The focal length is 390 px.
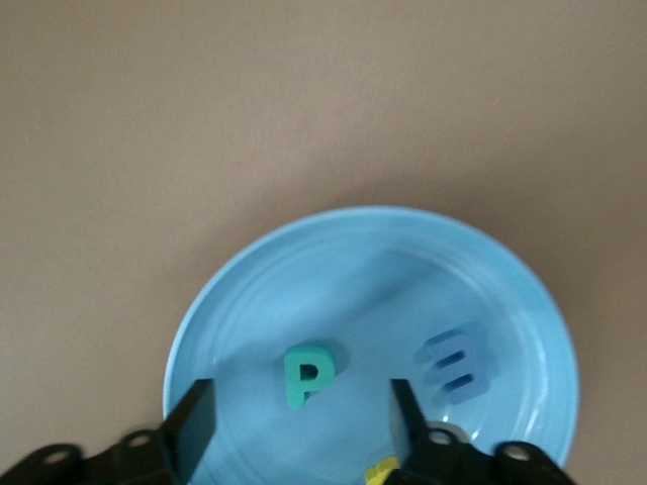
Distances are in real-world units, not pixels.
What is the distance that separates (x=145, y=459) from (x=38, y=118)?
0.569 feet

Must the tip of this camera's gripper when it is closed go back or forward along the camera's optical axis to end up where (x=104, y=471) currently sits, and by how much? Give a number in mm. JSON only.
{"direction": "back", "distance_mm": 60}

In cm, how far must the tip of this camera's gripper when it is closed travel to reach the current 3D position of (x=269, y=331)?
4.5

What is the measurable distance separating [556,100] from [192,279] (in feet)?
0.667

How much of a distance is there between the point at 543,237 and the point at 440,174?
64mm

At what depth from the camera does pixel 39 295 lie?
20.1 centimetres

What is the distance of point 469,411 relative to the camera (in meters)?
0.208

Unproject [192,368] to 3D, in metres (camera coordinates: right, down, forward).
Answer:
(-0.065, 0.059, 0.191)

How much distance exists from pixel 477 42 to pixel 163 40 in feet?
0.494

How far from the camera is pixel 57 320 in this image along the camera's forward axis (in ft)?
0.667

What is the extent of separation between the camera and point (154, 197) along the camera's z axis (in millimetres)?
195

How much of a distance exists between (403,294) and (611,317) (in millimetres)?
115

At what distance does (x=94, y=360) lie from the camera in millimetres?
207

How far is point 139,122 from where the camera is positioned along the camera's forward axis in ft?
0.623

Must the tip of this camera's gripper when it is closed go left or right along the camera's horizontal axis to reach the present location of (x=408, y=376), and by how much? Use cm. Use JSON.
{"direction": "right", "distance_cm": 5.4}

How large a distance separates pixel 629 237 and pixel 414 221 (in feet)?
0.400

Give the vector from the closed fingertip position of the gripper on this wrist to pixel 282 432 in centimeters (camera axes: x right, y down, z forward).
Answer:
(-1.3, 3.7, 4.4)

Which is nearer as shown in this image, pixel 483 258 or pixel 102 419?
pixel 483 258

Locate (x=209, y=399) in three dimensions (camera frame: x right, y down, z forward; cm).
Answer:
(-4.5, 5.9, 15.0)

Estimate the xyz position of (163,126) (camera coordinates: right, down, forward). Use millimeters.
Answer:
(-80, -59, 190)

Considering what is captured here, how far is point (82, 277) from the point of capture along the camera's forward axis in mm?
200

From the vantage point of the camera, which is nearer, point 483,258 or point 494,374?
point 483,258

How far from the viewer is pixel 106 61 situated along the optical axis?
18.5 cm

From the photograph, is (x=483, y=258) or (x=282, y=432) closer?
(x=483, y=258)

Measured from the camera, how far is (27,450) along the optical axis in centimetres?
21.3
